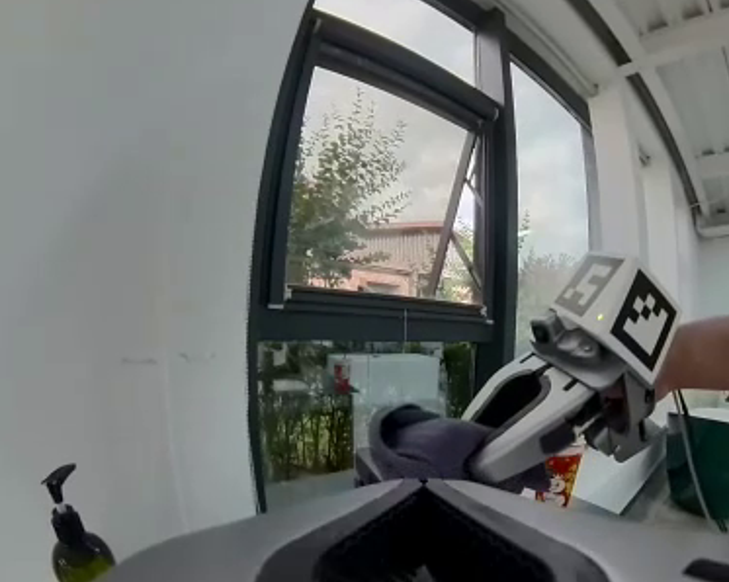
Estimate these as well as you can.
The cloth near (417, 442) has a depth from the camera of 17.5 cm.
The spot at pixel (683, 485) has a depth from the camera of 90.5 cm.
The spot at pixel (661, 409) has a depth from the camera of 138.7 cm.
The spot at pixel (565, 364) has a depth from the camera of 17.7 cm.
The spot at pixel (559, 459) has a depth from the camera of 34.6 cm.
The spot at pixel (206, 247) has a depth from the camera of 35.8 cm.
